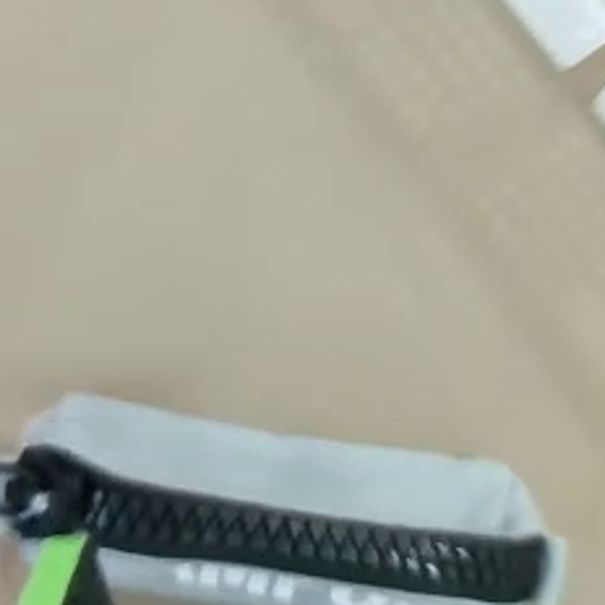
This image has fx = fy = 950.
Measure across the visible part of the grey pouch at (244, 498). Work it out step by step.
Physical span ≈ 7.7 cm
Edge pixels: (227, 603), (255, 431)
Span in the image = √((255 - 227)² + (603 - 431)²) = 174 px
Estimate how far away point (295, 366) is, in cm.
42.4
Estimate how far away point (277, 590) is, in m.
0.391
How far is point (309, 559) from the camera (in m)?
0.319
